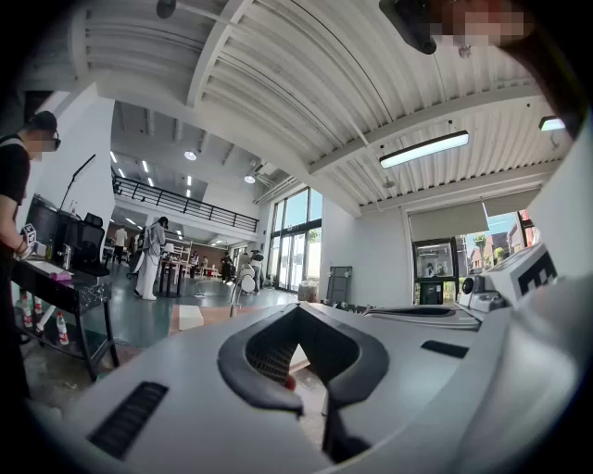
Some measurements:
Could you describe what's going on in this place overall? This is a wide fisheye view of a bright, high-ceilinged indoor space with white walls, tall windows and an upper level behind a railing. A large pale grey surface with a dark-rimmed opening fills the foreground, and a person stands by a dark table on the left. More people and tables can be seen further back in the room.
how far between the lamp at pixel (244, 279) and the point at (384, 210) Around 367 centimetres
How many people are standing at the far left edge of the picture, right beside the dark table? Just one.
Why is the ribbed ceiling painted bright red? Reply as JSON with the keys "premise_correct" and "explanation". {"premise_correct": false, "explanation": "The ribbed ceiling isn't red; it is white or pale grey."}
